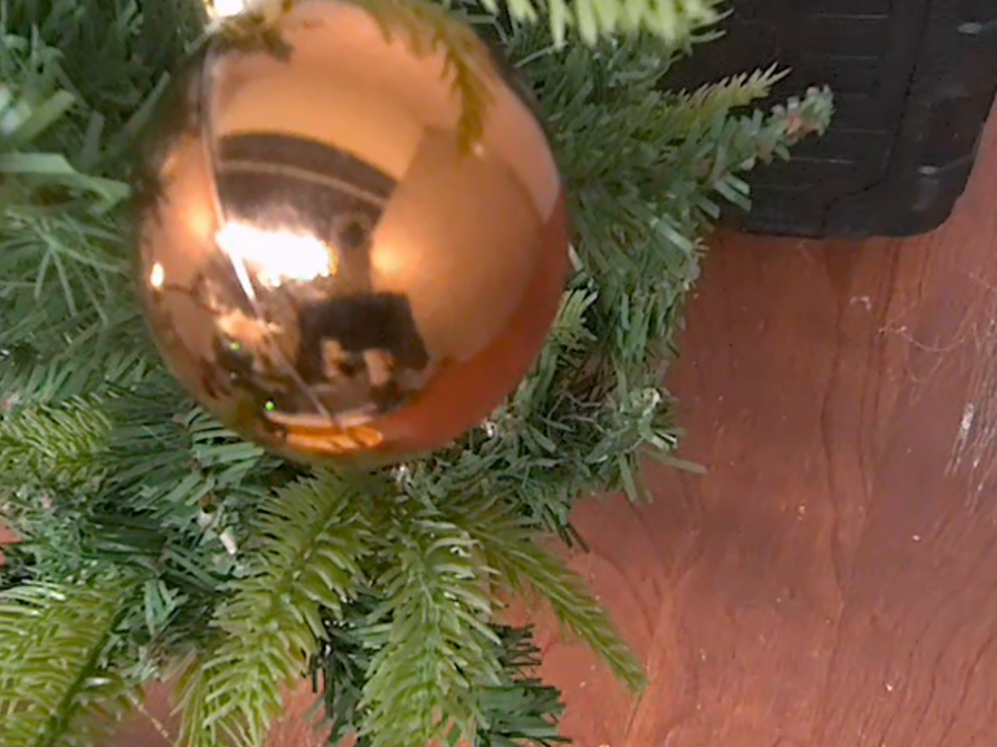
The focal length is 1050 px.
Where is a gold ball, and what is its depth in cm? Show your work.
Location: (355, 205)
Opposite edges: (143, 214), (567, 239)
Size in pixels = sqrt((567 - 143)^2 + (239 - 214)^2) = 425 px
Real size: about 4.4 cm
Distance from the camera = focal length * real size / size in pixels = 1050 * 4.4 / 425 = 10.9 cm
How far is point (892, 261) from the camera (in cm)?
45.8
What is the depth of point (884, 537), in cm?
40.9
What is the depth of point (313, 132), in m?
0.10
